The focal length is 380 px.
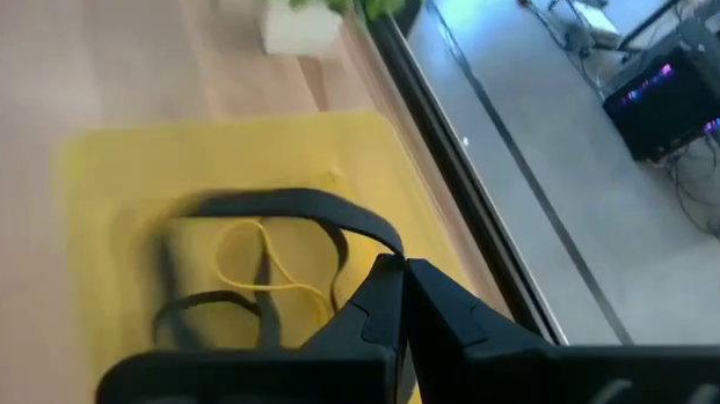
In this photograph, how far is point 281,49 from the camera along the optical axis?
33.3cm

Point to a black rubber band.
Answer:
[283,202]

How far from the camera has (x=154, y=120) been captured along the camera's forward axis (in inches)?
10.50

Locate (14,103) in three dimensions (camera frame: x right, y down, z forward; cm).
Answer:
(-21.3, -6.1, 23.8)

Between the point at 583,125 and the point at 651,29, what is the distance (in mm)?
1041

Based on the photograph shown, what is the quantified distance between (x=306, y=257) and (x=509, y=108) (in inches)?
79.11

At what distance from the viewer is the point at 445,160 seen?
1.115 ft

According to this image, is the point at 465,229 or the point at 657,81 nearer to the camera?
the point at 465,229

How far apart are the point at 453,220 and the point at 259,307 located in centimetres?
17.5

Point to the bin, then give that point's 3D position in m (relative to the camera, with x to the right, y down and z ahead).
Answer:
(109, 168), at (-0.123, -0.017, 0.188)

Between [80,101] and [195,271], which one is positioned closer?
[195,271]

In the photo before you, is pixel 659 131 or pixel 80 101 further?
pixel 659 131

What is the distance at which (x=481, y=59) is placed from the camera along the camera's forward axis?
2134 millimetres

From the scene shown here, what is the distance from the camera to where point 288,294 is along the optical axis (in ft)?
0.789

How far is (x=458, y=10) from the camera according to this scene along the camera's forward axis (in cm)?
230.9

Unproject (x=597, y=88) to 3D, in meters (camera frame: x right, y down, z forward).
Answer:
(1.601, -0.765, 2.456)

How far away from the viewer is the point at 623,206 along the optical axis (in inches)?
76.08

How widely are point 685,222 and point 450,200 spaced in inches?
98.49

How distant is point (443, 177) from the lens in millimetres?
339

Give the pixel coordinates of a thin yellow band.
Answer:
(259, 269)
